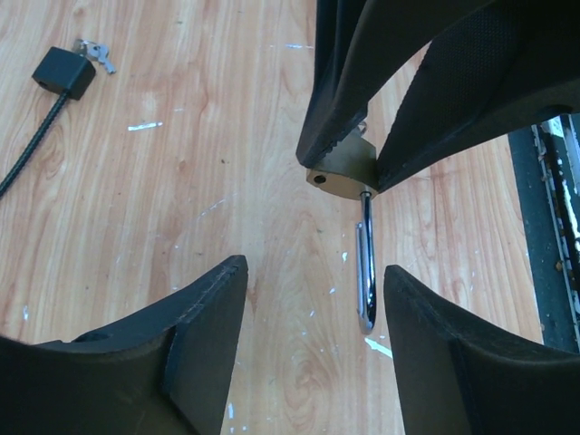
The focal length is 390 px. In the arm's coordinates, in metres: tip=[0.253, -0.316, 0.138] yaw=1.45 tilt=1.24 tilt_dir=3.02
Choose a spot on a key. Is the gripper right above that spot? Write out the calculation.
Key: pixel (97, 52)
Spot straight below the gripper: (315, 315)
Gap right in the image ~ -0.188 m
Gap up in the image ~ 0.210 m
Image right, in the arm's axes = (cos(yaw), sin(yaw)) = (cos(1.45), sin(1.45)) = (0.121, 0.993)
Image up, in the arm's axes = (-sin(yaw), cos(yaw)) = (-0.993, 0.121)
Move = gap right * image right + gap up * image up = -0.188 * (0.121, 0.993) + 0.210 * (-0.993, 0.121) = (-0.231, -0.161) m
Target = tip + move = (0.253, -0.316) + (-0.231, -0.161) = (0.022, -0.477) m
Length of the move = sqrt((-0.231)**2 + (-0.161)**2) = 0.282 m
Lined up (within 0.02 m)? 0.282 >= 0.02, so no
